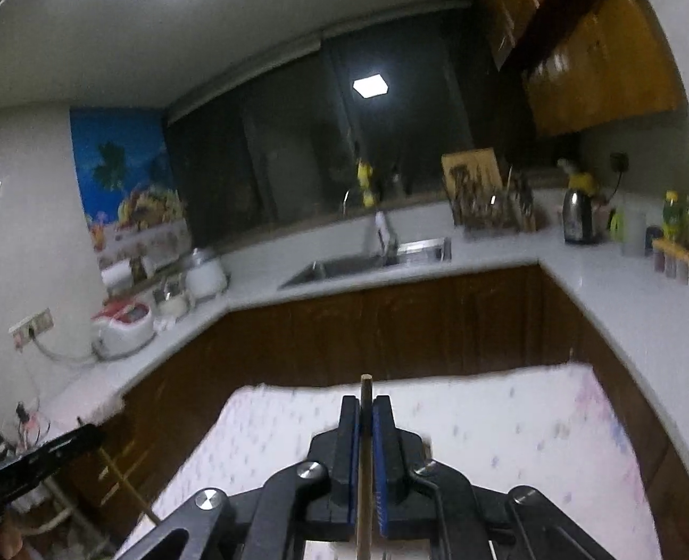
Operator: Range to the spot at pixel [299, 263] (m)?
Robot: ~2.00 metres
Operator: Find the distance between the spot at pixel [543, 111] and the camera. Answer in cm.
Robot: ~123 centimetres
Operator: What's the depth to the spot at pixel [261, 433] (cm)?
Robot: ~60 centimetres
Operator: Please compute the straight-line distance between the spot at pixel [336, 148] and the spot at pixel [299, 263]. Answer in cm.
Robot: ~74 centimetres
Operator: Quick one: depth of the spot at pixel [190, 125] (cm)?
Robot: ~209 centimetres
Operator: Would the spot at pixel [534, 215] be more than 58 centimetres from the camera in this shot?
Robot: Yes
